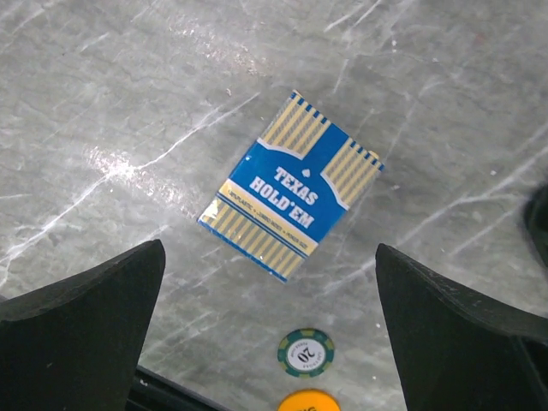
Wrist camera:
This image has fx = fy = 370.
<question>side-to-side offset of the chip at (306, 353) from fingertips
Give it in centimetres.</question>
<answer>Right by 2.2cm.</answer>
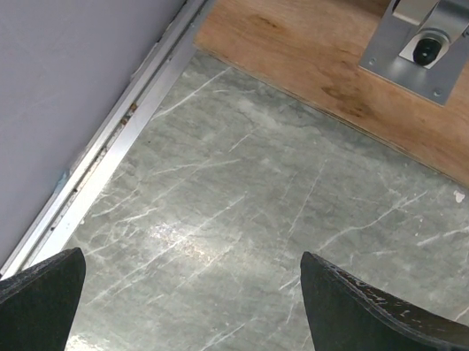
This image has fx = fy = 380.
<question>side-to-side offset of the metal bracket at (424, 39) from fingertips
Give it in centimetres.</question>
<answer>Right by 21.4cm.</answer>
